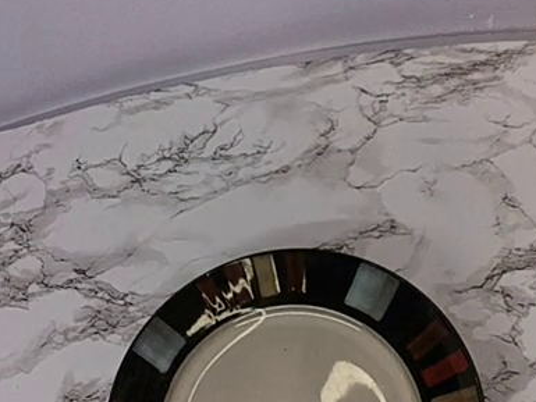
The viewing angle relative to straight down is 34 degrees.
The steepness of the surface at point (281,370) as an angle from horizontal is 1 degree.
